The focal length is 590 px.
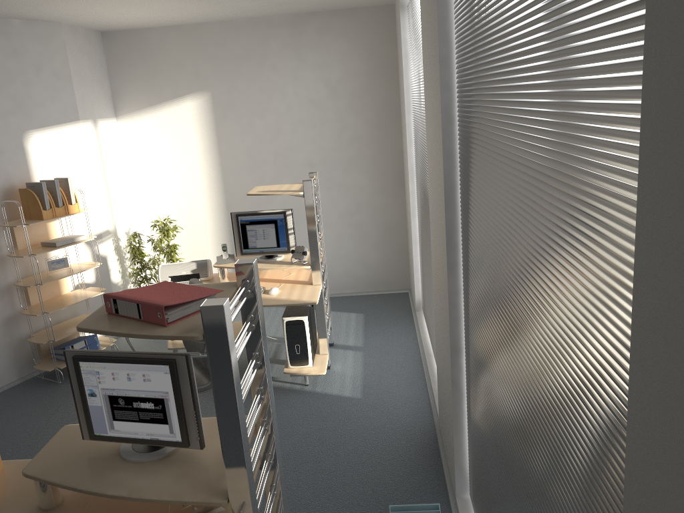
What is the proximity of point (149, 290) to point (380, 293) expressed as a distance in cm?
464

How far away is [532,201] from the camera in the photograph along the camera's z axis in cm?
144

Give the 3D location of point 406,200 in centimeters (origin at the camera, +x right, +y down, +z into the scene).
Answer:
(68, -59, 624)

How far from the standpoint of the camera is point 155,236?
6587mm

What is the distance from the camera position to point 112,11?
195 inches

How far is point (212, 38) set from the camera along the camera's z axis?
6.01m

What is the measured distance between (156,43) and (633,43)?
5986mm

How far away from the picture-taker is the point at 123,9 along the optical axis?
4.90 metres

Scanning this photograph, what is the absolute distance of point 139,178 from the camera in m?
6.42

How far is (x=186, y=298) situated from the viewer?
6.47 feet

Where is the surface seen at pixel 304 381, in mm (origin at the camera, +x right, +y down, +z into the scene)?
(-288, 973, 4600)

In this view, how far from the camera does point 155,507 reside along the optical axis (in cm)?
219

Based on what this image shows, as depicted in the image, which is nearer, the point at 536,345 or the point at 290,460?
the point at 536,345

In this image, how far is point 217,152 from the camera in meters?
6.31

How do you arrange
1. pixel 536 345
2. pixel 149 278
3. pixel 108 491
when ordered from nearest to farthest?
pixel 536 345
pixel 108 491
pixel 149 278

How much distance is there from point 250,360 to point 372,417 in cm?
198

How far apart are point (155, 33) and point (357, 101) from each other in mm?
2165

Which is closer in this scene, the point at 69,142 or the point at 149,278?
the point at 69,142

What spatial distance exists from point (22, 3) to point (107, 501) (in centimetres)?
375

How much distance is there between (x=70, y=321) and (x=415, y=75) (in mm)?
3760

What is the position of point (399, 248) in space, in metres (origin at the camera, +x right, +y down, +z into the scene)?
(0.63, -0.08, 6.50)

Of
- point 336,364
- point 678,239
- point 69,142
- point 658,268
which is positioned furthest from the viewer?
point 69,142
